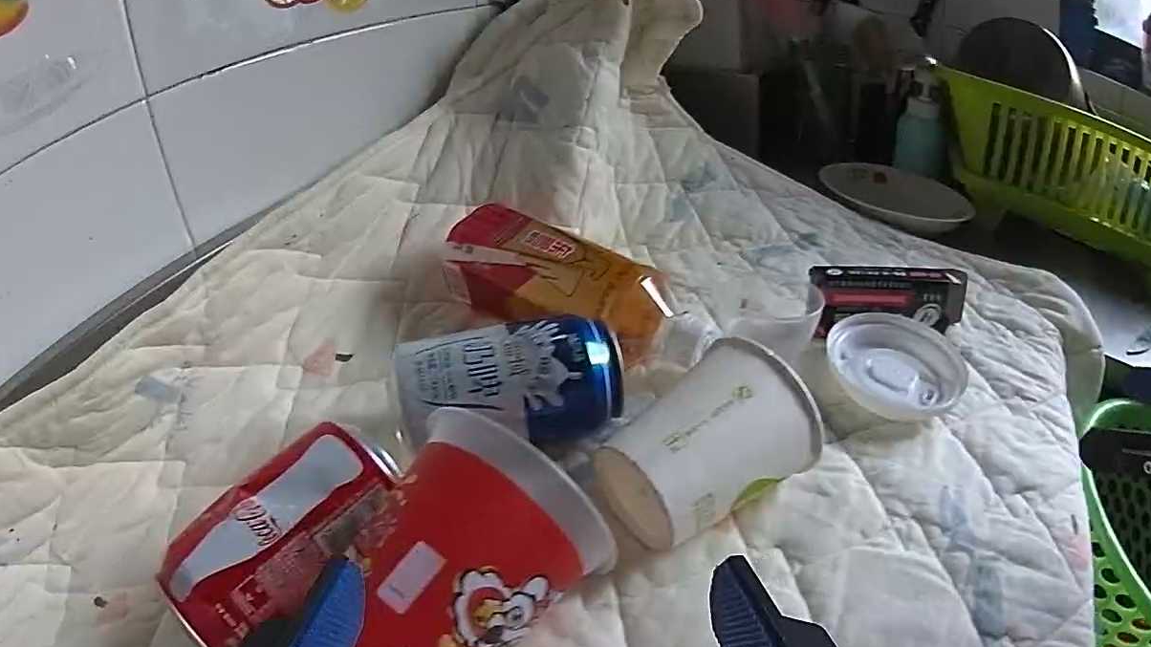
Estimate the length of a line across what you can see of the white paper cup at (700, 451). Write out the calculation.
True size ≈ 5.8 cm
Opposite edges: (664, 391), (736, 508)
Size in the image = √((736 − 664)² + (508 − 391)²) = 137 px
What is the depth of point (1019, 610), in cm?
19.1
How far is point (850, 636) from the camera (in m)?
0.205
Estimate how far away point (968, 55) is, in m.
0.443
